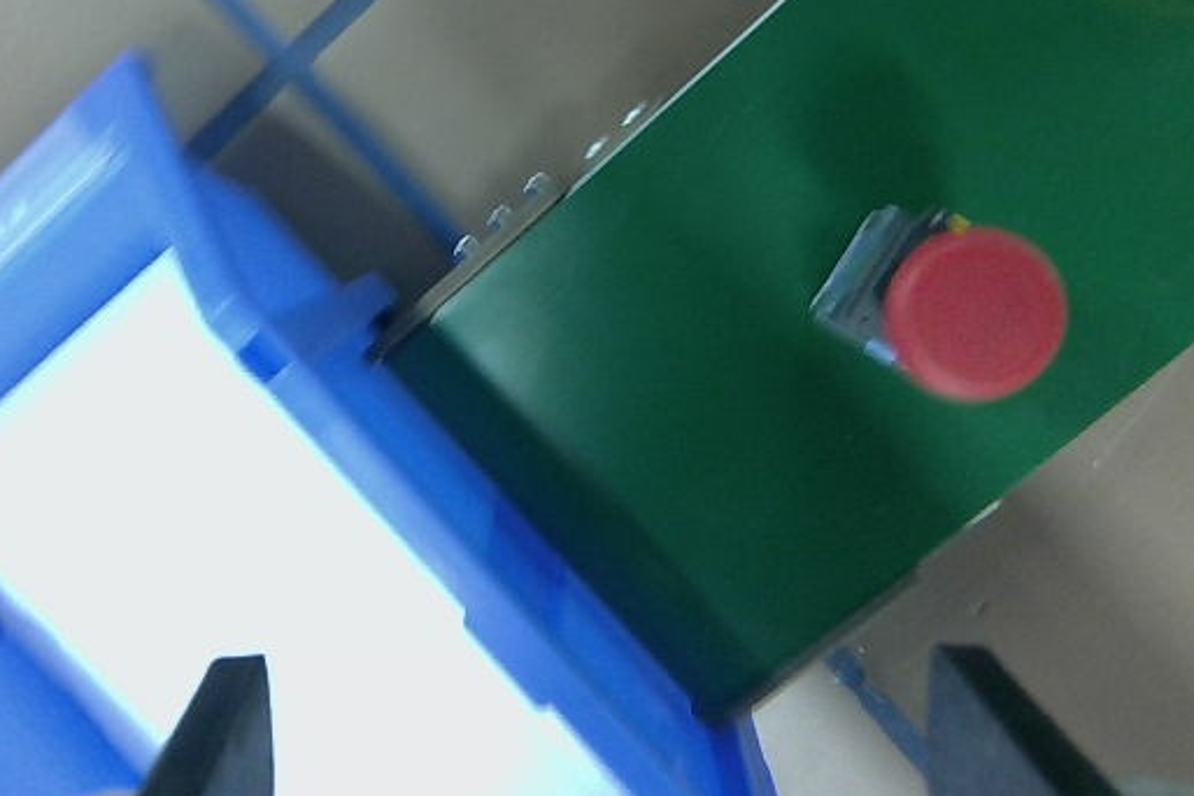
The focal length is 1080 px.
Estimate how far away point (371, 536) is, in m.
0.367
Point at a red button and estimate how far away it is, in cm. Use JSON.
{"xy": [974, 308], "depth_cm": 23.6}
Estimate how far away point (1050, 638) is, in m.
0.386
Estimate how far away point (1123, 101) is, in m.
0.299
